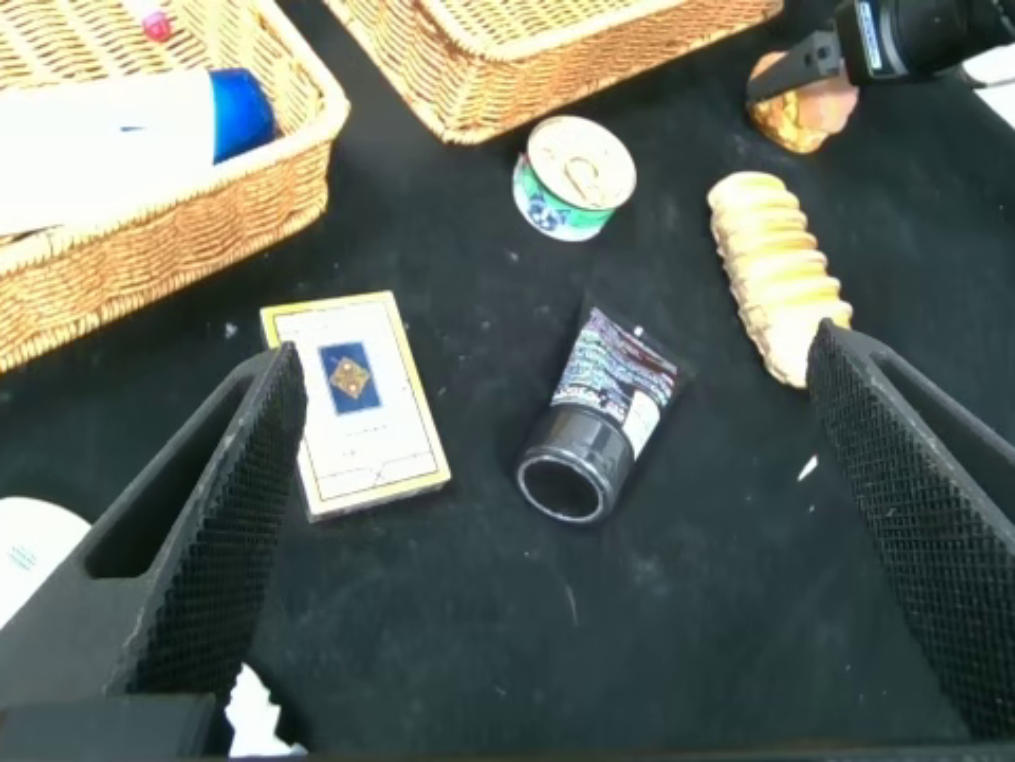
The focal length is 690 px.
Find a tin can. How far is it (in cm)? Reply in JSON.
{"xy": [578, 168], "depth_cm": 37.7}
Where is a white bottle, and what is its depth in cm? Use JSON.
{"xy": [28, 159], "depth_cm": 27.2}
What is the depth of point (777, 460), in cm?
37.9
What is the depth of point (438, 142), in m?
0.40
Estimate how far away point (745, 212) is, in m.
0.42
